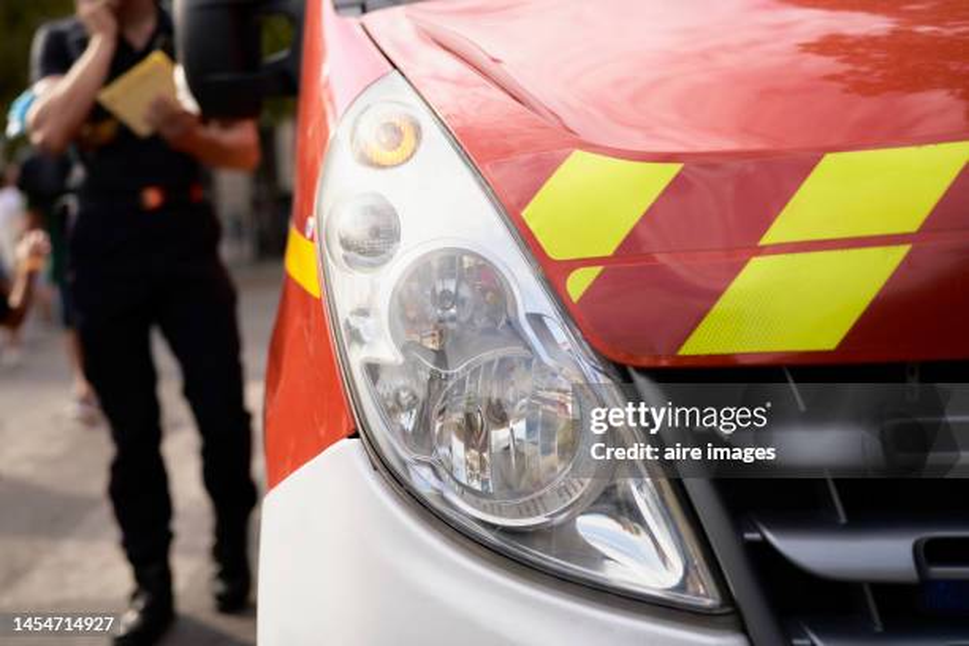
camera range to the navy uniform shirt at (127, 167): 4.09 m
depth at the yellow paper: 3.95 m
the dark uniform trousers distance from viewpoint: 4.07 m
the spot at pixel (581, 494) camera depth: 2.49 m
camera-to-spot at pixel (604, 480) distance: 2.49 m
